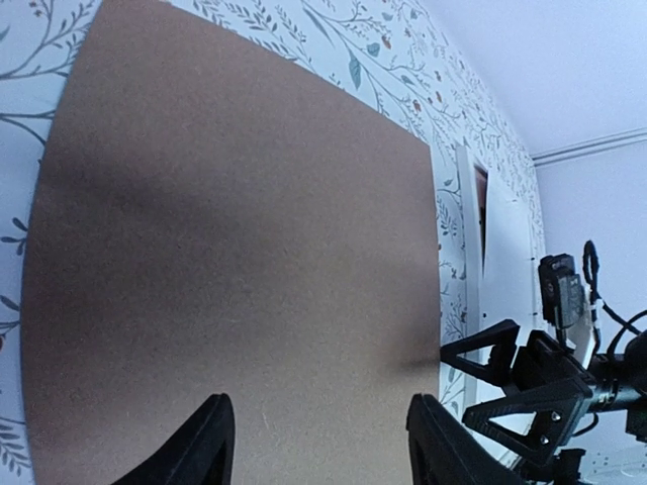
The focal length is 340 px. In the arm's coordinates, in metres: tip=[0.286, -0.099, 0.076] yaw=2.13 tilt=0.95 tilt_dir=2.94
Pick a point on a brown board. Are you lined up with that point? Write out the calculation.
Brown board: pixel (235, 241)
Spot straight below the gripper: (211, 371)
Error right in the image ≈ 0.012 m
Error up in the image ≈ 0.062 m
Image right, in the arm's axes = (cos(yaw), sin(yaw)) = (cos(2.13), sin(2.13)) = (-0.531, 0.848)
Image up, in the arm's axes = (-sin(yaw), cos(yaw)) = (-0.848, -0.531)
Move = error right * image right + error up * image up = 0.012 * (-0.531, 0.848) + 0.062 * (-0.848, -0.531) = (-0.059, -0.023) m
New position = tip + move = (0.286, -0.099) + (-0.059, -0.023) = (0.227, -0.122) m
Length of the move = sqrt((-0.059)^2 + (-0.023)^2) = 0.063 m
Lined up (within 0.02 m)? 0.063 >= 0.02, so no
